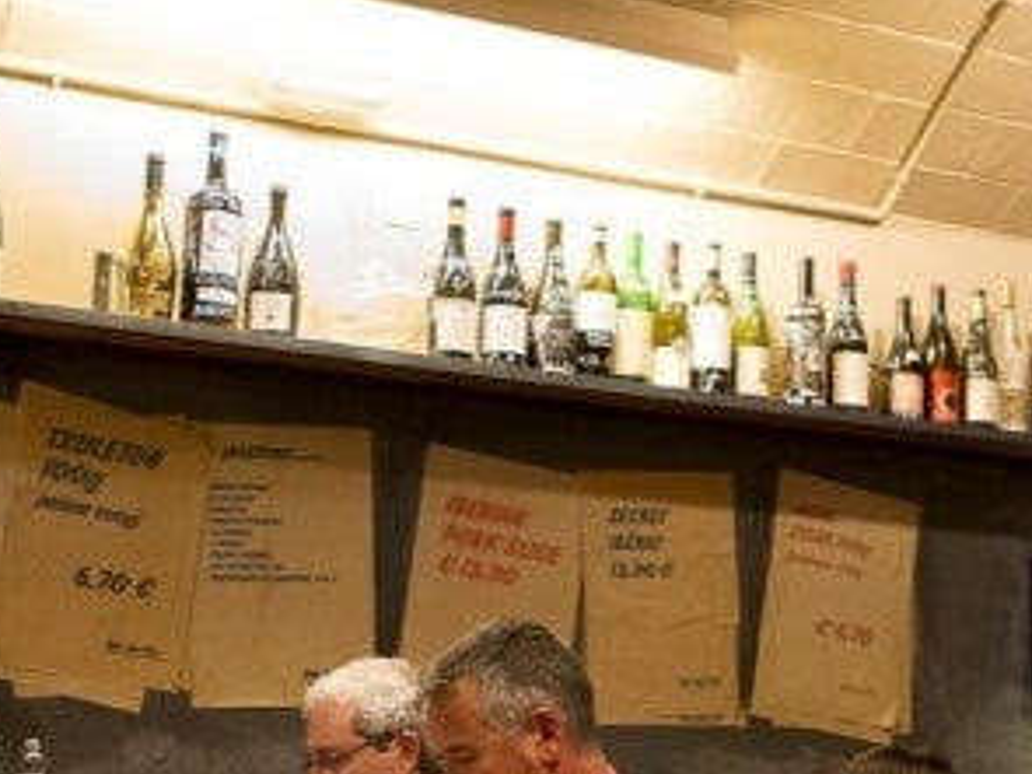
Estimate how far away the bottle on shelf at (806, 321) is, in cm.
532.6
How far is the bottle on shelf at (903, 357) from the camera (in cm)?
539.1
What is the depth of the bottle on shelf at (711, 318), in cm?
517.6
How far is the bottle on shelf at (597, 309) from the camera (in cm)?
500.0
